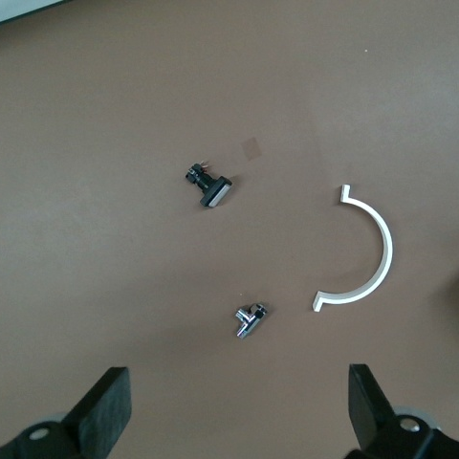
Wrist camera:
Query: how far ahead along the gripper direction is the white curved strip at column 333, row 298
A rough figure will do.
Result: approx. 0.39 metres
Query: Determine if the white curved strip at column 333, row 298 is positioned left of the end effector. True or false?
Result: false
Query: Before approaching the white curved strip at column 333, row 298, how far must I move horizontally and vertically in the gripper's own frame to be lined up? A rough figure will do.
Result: right by 0.11 metres, then down by 0.07 metres
